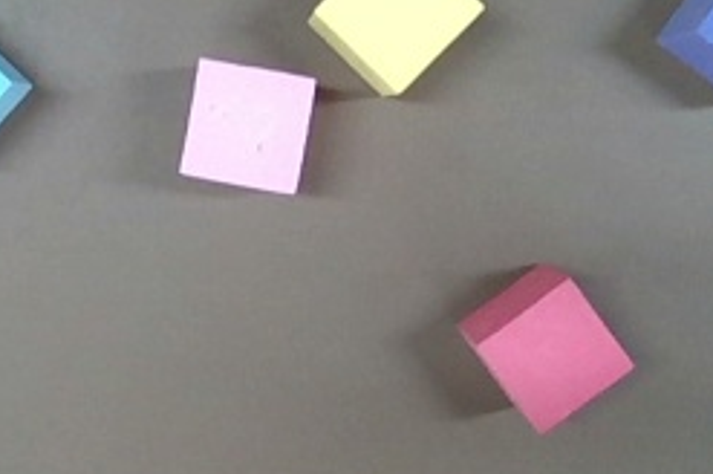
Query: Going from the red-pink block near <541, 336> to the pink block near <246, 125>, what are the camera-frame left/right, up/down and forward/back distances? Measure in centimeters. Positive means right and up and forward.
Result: -15.2, 10.7, -0.8
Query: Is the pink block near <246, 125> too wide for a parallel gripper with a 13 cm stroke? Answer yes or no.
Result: no
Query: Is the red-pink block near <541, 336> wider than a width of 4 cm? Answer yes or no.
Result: yes
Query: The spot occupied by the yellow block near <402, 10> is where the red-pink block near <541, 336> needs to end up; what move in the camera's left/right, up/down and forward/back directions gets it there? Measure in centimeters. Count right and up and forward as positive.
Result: -7.5, 16.4, -1.9
